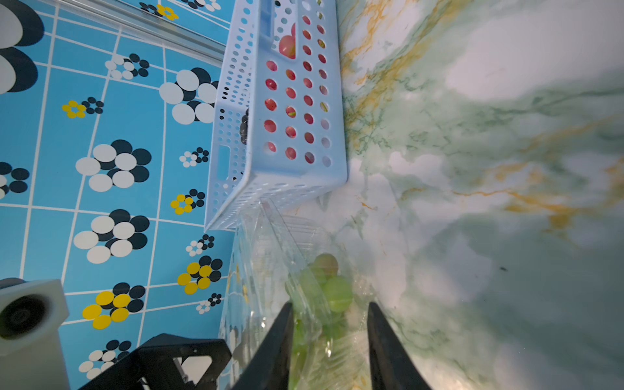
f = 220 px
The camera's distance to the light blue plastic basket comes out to one hundred forty millimetres.
